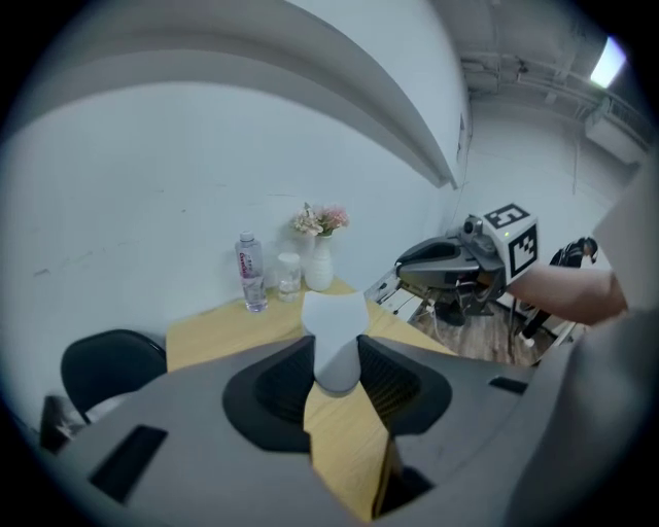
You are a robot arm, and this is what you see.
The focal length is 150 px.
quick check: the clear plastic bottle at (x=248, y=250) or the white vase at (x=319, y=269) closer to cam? the clear plastic bottle
